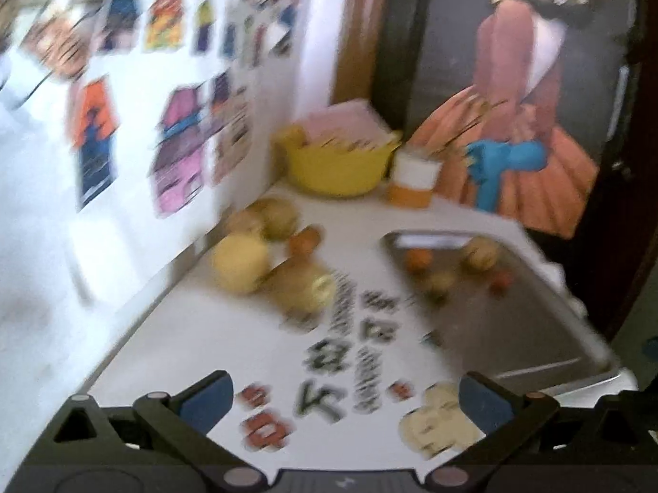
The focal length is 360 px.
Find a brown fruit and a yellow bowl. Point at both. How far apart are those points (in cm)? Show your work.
Brown fruit: pixel (418, 260), depth ≈ 41.4 cm
Yellow bowl: pixel (331, 171), depth ≈ 53.1 cm
Offset across the image ≈ 18.3 cm
Depth offset = 53.1 - 41.4 = 11.7 cm
Total distance = √(offset across the image² + depth offset²) = √(18.3² + 11.7²) = 21.7 cm
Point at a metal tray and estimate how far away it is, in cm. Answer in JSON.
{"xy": [524, 339], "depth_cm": 33.4}
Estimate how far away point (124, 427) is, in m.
0.075
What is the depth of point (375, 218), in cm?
54.4
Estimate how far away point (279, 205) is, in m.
0.414
